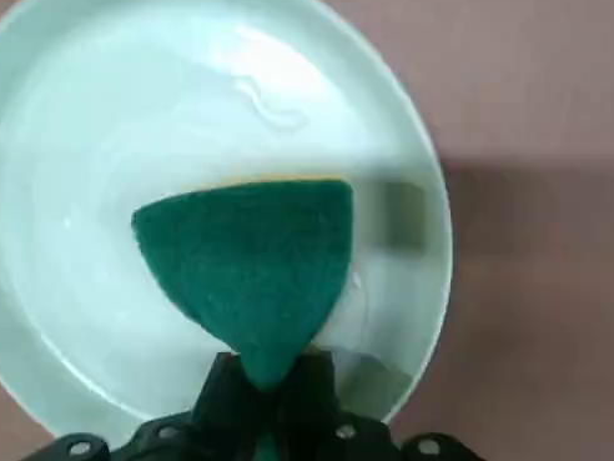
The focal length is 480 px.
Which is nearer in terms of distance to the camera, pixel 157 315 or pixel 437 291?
pixel 437 291

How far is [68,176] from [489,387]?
17.0 cm

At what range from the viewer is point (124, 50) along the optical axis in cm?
16.4

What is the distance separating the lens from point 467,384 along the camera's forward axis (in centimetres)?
17.0

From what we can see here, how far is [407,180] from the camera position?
0.147 metres

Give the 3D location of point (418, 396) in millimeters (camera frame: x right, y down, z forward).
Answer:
(40, 60, 174)

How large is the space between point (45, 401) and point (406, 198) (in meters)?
0.158

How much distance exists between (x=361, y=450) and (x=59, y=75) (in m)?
0.157

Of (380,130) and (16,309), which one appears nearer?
(380,130)

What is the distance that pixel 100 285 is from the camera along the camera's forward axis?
0.184m

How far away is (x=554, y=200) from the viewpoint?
152 mm

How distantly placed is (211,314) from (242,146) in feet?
0.196

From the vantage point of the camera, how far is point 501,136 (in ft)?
0.495

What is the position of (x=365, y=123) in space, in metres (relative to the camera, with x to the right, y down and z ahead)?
(0.018, -0.033, 0.150)

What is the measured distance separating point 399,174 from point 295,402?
0.074m

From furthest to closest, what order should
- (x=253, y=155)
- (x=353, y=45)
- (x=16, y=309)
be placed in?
(x=16, y=309), (x=253, y=155), (x=353, y=45)

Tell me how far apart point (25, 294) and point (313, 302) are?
0.124 metres

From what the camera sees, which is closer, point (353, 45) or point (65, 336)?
point (353, 45)

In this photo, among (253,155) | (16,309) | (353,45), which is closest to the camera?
(353,45)

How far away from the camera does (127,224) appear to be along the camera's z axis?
177 millimetres

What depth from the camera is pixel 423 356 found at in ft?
0.479

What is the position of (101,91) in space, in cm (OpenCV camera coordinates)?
(-7.2, -4.9, 16.9)

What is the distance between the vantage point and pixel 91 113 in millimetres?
171
